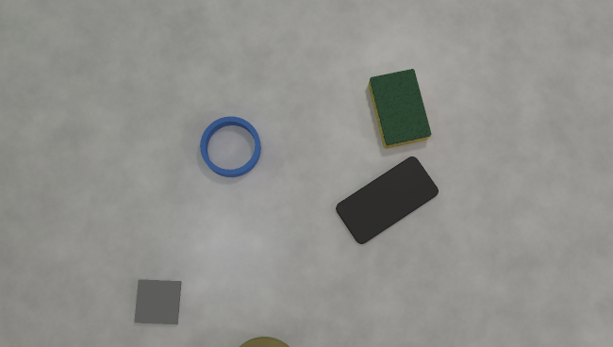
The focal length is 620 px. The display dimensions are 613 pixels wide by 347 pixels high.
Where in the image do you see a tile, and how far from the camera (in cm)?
[157, 302], 92.3 cm

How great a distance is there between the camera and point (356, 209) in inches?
37.41

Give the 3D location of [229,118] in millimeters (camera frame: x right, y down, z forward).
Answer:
(-119, -85, 959)

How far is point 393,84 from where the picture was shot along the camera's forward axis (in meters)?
0.965

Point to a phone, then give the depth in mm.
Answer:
[387,200], 953 mm

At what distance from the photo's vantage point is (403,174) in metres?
0.961

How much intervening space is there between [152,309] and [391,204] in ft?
1.282

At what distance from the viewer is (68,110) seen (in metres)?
0.984

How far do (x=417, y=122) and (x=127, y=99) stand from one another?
45.8cm

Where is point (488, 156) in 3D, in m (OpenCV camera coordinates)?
(0.287, -0.026, 0.976)

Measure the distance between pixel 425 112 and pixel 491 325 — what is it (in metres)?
0.335

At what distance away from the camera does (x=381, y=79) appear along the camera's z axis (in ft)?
3.170

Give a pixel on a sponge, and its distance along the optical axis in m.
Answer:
[399,108], 0.957 m

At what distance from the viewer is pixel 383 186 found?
0.957 metres

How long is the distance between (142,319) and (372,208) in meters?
0.377

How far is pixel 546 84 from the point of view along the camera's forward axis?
1.000 meters

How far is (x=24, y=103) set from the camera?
3.234ft
